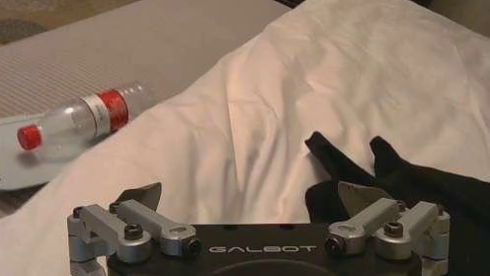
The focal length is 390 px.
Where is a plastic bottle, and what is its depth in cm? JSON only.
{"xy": [66, 130], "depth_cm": 54.6}
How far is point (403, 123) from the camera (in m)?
0.563
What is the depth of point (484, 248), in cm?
35.5
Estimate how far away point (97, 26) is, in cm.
92.2
